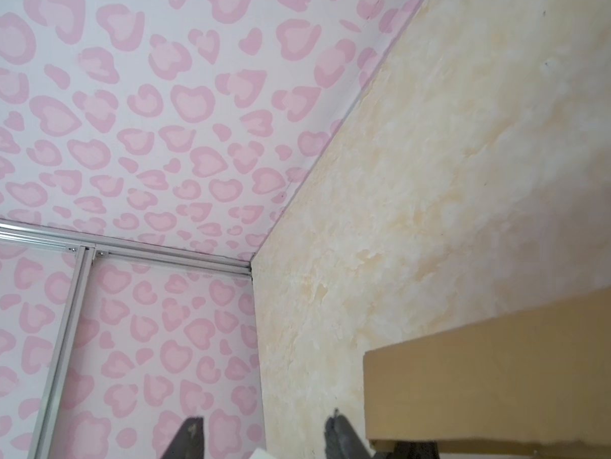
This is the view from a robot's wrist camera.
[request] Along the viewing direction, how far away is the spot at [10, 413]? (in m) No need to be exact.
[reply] Estimated at 0.52 m.
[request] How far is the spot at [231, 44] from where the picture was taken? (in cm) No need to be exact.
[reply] It's about 50 cm away.
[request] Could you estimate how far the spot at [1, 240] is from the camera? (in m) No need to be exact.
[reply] The camera is 0.65 m from the spot at [1, 240].
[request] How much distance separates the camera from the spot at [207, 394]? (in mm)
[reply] That's 715 mm.
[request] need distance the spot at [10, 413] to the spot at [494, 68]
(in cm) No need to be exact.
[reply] approx 85 cm
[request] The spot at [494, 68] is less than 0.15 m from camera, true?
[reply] No
